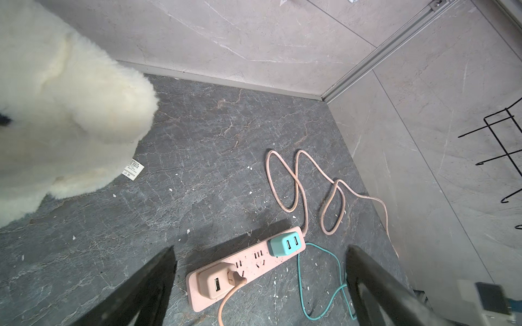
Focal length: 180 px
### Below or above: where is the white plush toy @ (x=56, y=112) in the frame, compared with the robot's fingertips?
above

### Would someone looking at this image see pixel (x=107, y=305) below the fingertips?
yes

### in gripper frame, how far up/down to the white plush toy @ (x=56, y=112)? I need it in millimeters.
up 58

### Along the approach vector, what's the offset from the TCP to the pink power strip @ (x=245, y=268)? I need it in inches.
5

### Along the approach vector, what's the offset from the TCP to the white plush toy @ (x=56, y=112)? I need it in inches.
2

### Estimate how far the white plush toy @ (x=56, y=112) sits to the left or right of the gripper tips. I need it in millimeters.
left 131

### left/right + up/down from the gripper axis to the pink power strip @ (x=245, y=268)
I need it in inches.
left 1, down 8

